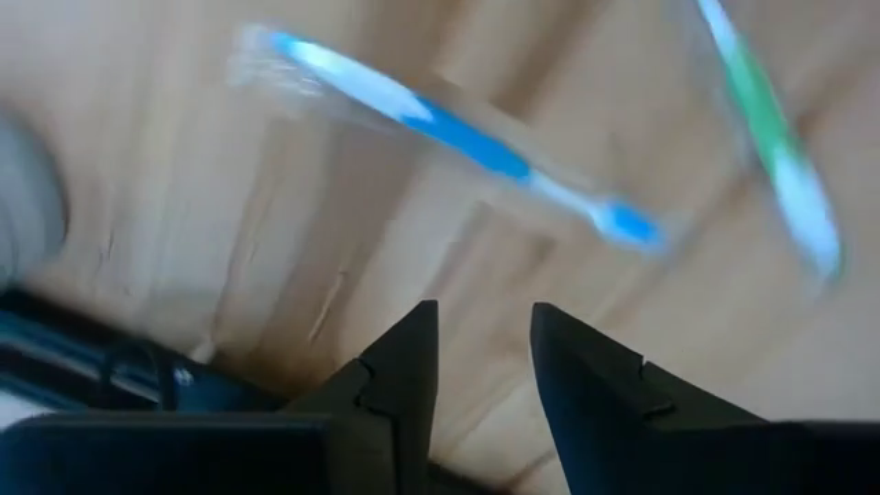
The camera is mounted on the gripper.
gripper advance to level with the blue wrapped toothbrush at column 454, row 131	97mm
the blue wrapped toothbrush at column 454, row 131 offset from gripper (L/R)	left by 6mm
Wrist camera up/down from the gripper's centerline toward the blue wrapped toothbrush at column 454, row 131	up
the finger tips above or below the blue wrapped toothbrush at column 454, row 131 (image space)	below
